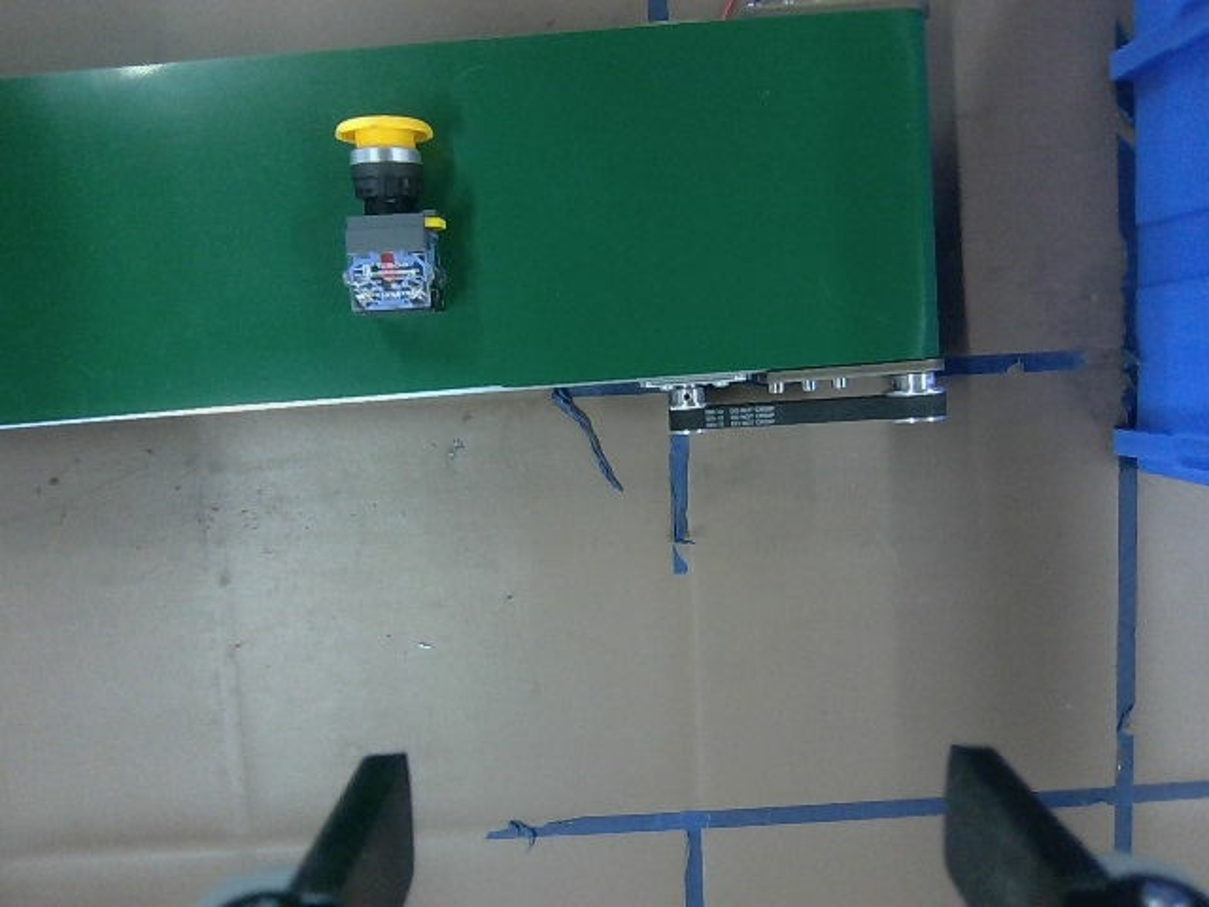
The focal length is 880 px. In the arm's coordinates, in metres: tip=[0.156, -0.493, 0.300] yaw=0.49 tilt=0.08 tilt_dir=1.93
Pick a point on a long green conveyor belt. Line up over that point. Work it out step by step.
Long green conveyor belt: at (673, 199)
Spot straight below the gripper: (627, 546)
Offset right in the picture ≈ 0.022 m
Offset up in the picture ≈ 0.162 m
Picture right, in the arm's axes = (cos(yaw), sin(yaw)) = (cos(0.49), sin(0.49)) = (0.882, 0.471)
Picture up, in the arm's axes = (-sin(yaw), cos(yaw)) = (-0.471, 0.882)
Move = offset right × picture right + offset up × picture up = 0.022 × (0.882, 0.471) + 0.162 × (-0.471, 0.882) = (-0.057, 0.153) m
New position = tip + move = (0.156, -0.493) + (-0.057, 0.153) = (0.099, -0.340) m
Distance to move = √((-0.057)² + 0.153²) = 0.163 m
Lined up to begin with (within 0.02 m)? 0.163 ≥ 0.02, so no
